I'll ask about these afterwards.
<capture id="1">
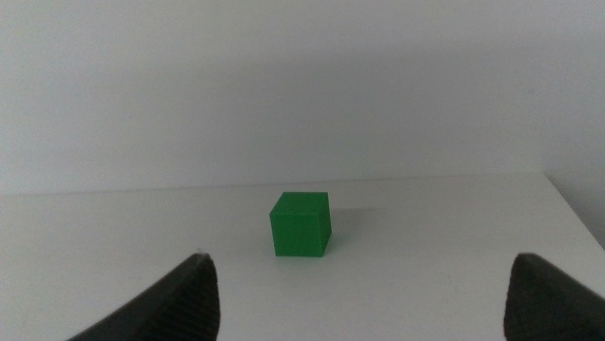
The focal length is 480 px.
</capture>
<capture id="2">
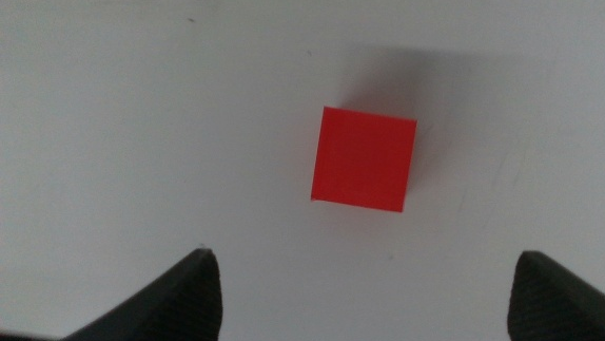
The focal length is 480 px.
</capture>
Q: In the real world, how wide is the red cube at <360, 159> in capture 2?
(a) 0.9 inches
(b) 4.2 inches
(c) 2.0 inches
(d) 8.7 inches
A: (c) 2.0 inches
